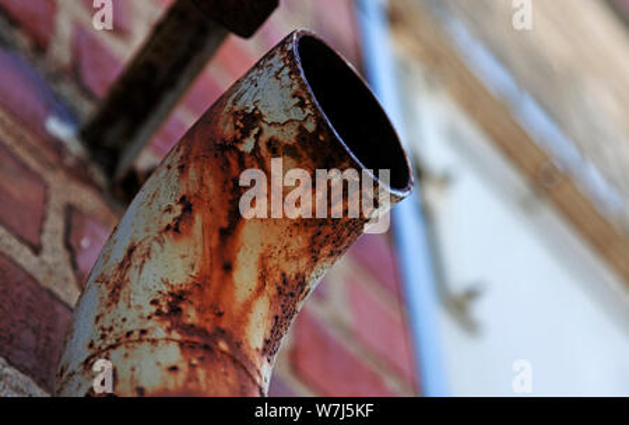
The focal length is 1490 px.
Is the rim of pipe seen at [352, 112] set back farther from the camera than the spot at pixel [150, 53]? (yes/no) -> No
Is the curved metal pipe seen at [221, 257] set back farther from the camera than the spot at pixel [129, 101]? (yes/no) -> No
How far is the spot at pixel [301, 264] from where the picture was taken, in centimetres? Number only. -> 73.0
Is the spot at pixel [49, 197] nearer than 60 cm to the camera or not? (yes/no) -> No
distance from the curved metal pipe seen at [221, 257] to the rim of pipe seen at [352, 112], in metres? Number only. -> 0.114
